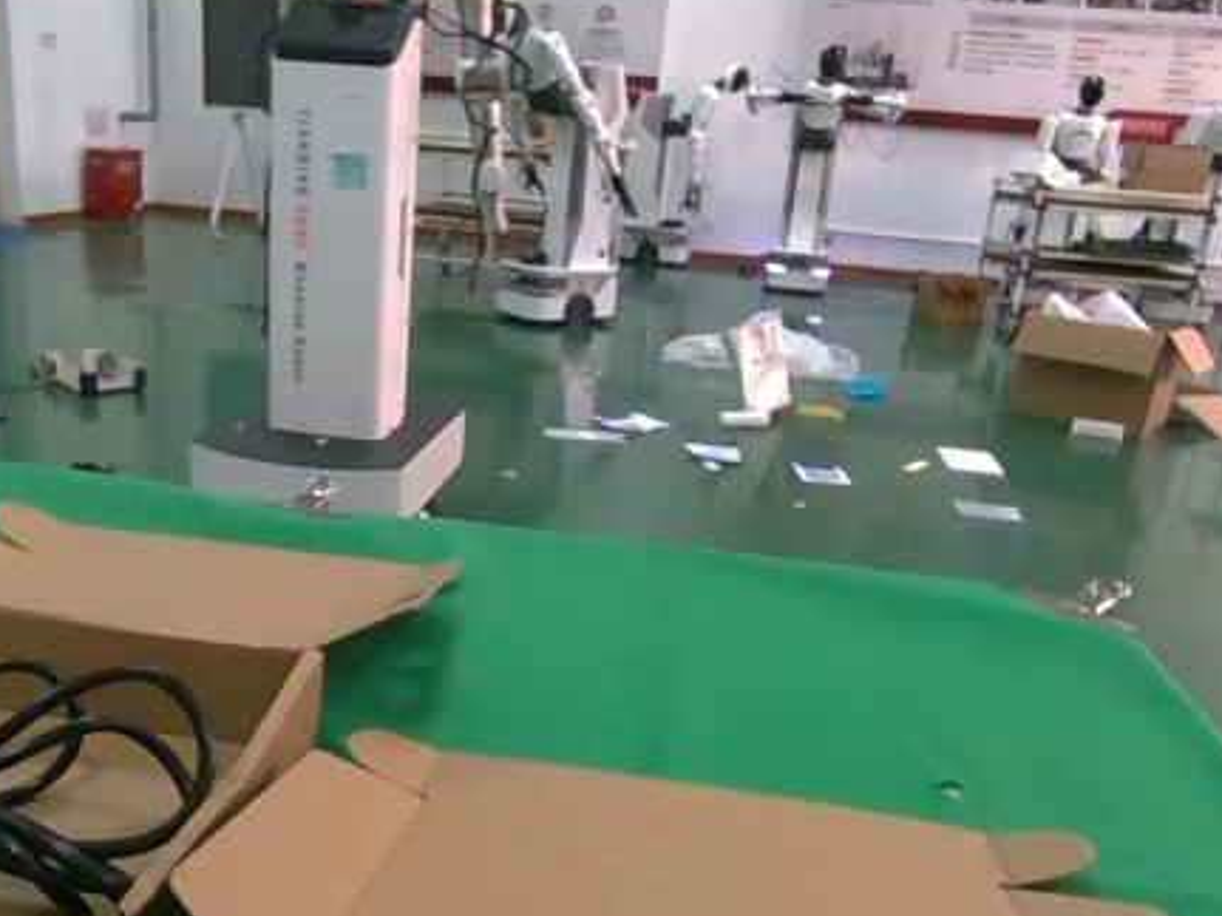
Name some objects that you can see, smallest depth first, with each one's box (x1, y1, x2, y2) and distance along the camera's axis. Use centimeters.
1. white plastic bag: [661, 329, 862, 383], 469.8 cm
2. metal cart: [981, 179, 1216, 320], 556.2 cm
3. white humanoid robot: [1009, 74, 1120, 244], 566.4 cm
4. white humanoid robot: [621, 65, 751, 267], 657.6 cm
5. white humanoid robot: [749, 45, 907, 295], 659.1 cm
6. red box: [82, 147, 145, 218], 676.1 cm

